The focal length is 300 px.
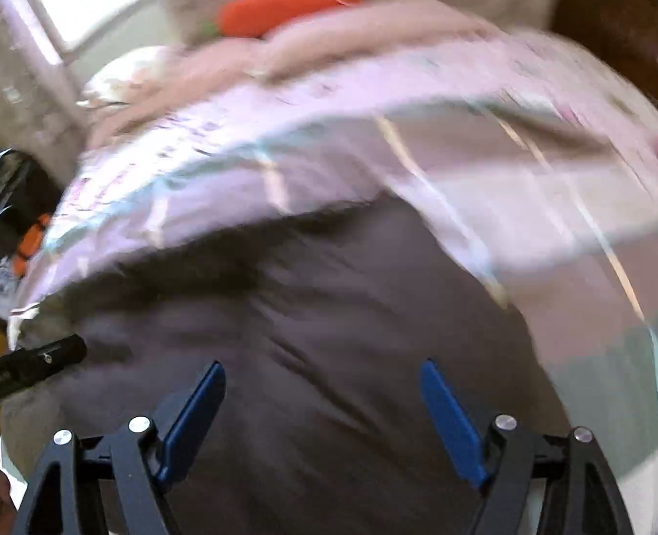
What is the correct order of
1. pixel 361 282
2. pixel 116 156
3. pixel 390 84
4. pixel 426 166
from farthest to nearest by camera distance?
1. pixel 116 156
2. pixel 390 84
3. pixel 426 166
4. pixel 361 282

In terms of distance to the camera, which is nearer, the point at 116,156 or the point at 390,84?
the point at 390,84

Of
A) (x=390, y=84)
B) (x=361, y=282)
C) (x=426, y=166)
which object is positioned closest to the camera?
(x=361, y=282)

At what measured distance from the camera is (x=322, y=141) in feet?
1.42

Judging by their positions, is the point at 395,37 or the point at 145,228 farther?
the point at 395,37

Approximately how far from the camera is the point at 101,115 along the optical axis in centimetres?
67.8

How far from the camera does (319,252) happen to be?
0.18m

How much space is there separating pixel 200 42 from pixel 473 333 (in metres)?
1.14

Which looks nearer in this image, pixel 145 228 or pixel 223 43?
pixel 145 228

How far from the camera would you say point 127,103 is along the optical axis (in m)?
0.67

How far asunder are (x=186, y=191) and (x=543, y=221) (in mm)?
523

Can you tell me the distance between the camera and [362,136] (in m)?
0.42

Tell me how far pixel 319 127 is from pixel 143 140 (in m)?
0.53

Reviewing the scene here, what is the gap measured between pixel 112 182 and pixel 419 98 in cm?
68.8

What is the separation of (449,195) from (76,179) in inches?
40.72

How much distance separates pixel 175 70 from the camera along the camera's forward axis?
2.223ft

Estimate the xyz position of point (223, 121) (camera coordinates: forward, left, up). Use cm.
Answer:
(56.5, 22.2, 31.6)

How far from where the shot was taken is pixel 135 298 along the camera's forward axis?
0.640 feet

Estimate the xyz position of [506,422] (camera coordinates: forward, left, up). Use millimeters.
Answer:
(63, -48, -41)

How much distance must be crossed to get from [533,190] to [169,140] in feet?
2.34

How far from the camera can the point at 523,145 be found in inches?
13.86

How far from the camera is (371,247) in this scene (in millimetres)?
178

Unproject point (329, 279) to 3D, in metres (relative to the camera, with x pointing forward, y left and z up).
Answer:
(0.173, 0.000, -0.007)
